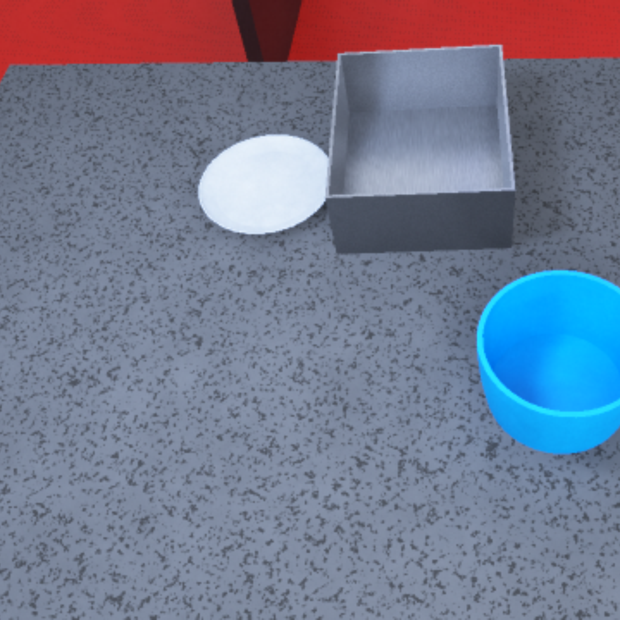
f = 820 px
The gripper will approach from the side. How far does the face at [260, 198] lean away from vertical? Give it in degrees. 90°
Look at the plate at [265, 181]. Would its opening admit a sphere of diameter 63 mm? yes
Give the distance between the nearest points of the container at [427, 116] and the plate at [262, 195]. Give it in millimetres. 7 mm
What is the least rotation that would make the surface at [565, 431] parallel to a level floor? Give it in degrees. 86°
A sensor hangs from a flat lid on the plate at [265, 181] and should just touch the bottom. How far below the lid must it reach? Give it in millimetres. 9 mm
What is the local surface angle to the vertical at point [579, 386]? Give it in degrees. 90°
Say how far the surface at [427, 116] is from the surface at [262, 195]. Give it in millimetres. 205 mm
